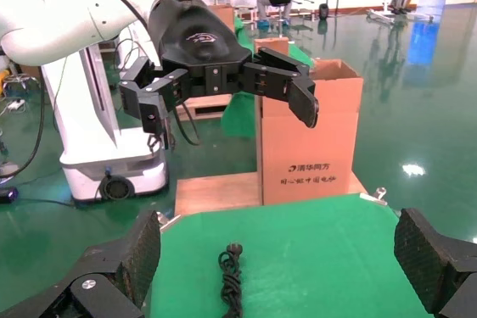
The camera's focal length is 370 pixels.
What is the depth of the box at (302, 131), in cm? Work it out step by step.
Physical size ≈ 43.0 cm
Edge pixels: (258, 132), (356, 130)
Size in pixels = √((356 − 258)² + (132 − 130)²) = 98 px
Depth = focal length × physical size / size in pixels = 370 × 43.0 / 98 = 162.3 cm
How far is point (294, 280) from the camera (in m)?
0.77
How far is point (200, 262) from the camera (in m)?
0.82
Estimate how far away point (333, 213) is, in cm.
95.9
